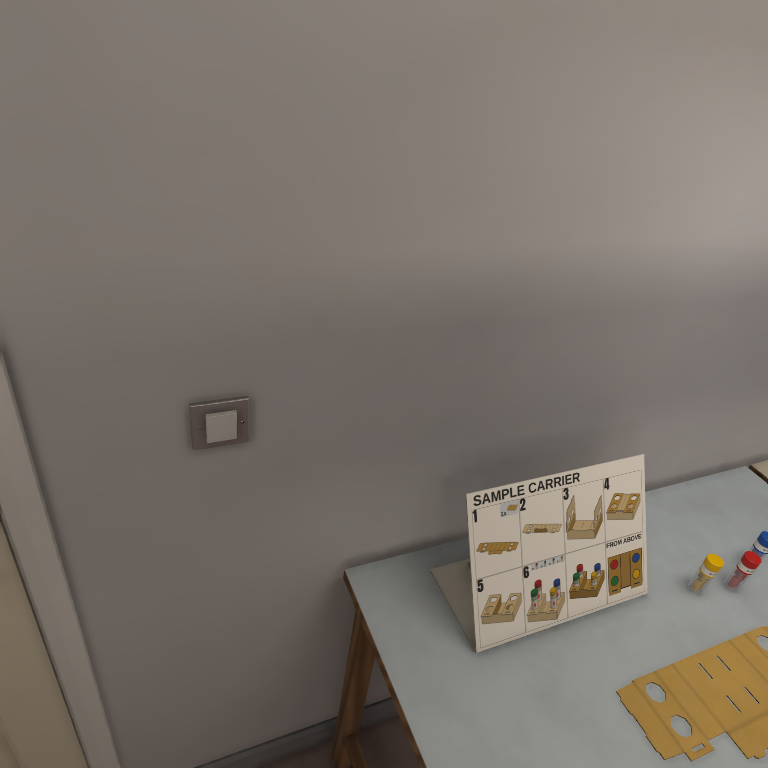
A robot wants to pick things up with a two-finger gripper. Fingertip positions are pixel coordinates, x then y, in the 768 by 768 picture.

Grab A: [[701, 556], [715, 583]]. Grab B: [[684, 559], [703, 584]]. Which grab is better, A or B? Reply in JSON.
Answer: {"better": "A", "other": "misses"}

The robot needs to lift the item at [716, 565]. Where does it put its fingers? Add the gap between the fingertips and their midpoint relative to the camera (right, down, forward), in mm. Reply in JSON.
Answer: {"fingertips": [[696, 561], [721, 578]], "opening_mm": 54, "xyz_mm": [678, 388, 1222]}

